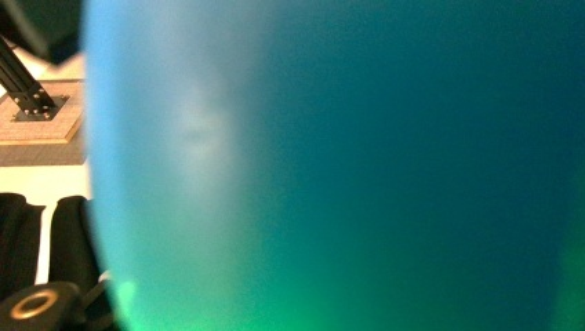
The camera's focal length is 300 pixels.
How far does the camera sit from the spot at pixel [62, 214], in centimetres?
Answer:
32.7 centimetres
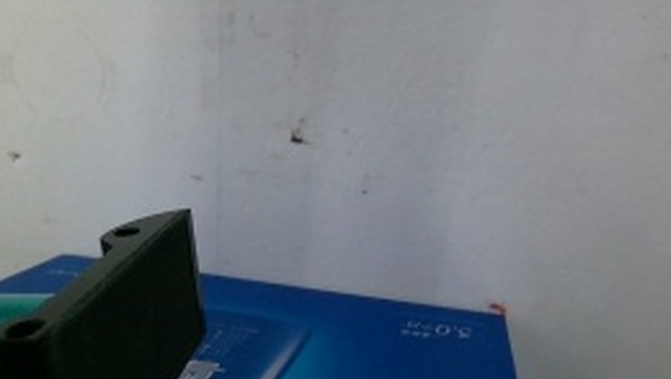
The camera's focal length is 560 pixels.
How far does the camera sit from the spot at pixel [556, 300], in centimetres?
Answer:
27.1 centimetres
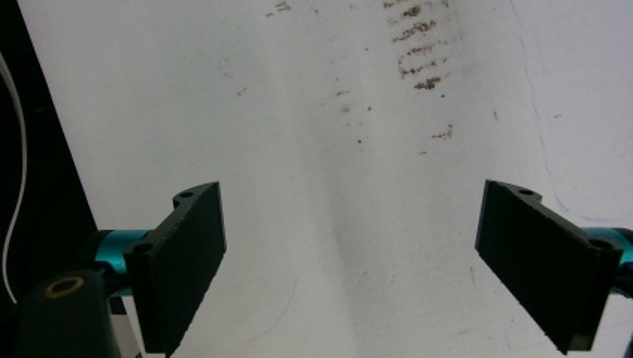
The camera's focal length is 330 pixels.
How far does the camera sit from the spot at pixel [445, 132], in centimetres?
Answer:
20.9 centimetres
